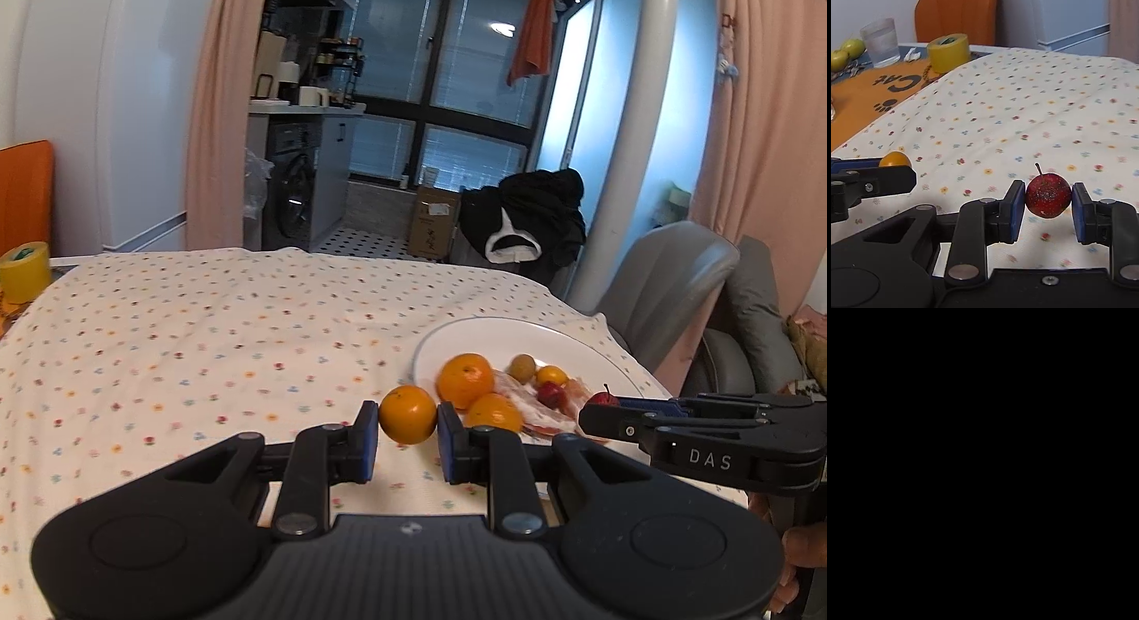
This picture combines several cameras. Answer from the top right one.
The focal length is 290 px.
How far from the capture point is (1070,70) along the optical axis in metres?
0.42

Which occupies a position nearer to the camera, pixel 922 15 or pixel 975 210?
pixel 975 210

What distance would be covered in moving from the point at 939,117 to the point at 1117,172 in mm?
239

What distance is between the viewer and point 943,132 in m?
0.36

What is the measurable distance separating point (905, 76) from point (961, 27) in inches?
25.36

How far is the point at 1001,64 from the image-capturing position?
19.13 inches

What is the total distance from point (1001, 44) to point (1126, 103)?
933 millimetres

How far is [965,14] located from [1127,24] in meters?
0.66

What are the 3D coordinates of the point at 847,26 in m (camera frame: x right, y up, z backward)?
(-0.623, 0.513, -1.081)

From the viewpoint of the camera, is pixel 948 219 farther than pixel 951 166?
No

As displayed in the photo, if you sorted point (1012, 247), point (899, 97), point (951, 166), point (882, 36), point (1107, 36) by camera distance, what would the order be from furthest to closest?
point (1107, 36) > point (882, 36) > point (899, 97) > point (951, 166) > point (1012, 247)

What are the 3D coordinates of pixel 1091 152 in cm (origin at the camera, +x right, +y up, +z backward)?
(10.3, 0.0, -27.3)

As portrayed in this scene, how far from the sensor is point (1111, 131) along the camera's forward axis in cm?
29.4

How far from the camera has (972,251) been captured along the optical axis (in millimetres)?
71

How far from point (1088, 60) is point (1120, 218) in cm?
42.1

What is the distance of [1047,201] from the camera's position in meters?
0.13

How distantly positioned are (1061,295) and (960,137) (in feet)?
0.98

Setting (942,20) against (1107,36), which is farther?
(942,20)

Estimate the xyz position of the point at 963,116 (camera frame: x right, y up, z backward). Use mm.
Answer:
(-29, 48, -382)

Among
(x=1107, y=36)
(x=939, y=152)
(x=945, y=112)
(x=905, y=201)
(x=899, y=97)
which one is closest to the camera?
(x=905, y=201)

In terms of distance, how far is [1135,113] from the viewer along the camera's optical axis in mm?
309

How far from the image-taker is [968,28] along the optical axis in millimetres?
1053

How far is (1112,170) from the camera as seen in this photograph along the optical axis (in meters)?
0.25
